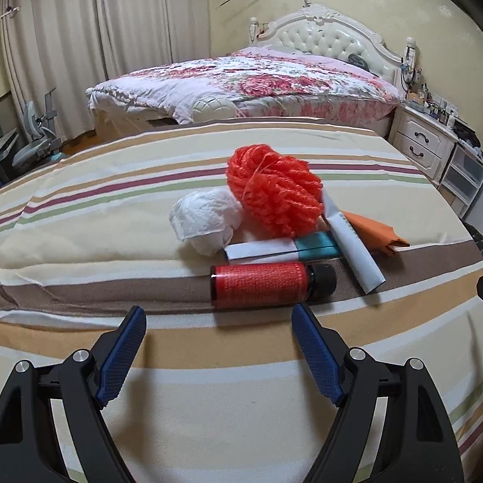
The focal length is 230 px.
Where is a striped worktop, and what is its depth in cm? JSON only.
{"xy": [67, 230], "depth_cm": 18.4}
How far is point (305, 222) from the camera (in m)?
0.14
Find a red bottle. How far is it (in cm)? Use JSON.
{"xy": [261, 284], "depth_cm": 11.4}
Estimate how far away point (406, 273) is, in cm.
12.9
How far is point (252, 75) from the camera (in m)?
0.61
